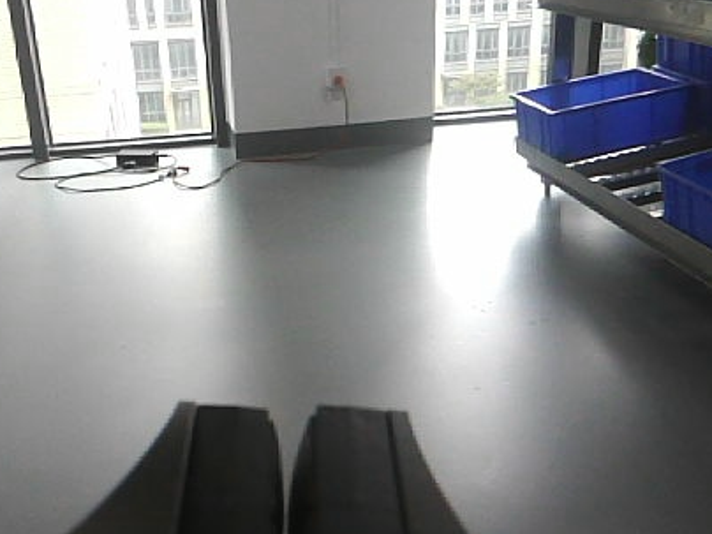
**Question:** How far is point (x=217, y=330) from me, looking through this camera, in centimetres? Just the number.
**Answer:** 217.3

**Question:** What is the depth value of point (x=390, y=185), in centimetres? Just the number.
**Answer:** 325.6

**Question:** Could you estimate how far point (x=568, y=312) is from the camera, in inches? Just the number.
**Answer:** 89.2

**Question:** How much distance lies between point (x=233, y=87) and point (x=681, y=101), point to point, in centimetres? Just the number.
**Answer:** 168.0

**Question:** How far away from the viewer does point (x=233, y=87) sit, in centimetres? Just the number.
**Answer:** 356.4

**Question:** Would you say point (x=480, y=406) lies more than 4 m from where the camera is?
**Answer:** No

